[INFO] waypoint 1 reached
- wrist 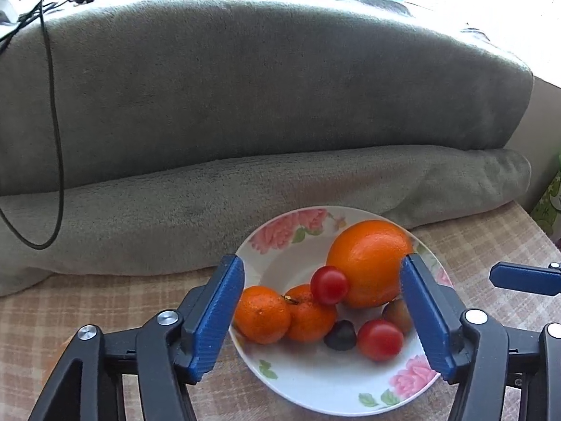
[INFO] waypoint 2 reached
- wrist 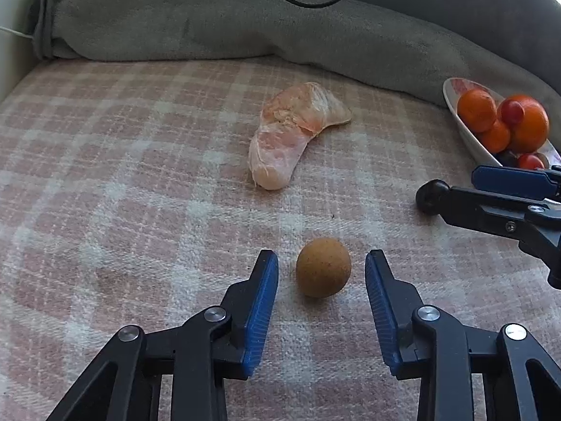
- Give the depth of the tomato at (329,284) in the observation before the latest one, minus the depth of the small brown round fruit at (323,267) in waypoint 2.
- 0.054 m
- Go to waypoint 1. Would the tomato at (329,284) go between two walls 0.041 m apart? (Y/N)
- Y
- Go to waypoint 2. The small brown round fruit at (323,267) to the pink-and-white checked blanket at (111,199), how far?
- 0.114 m
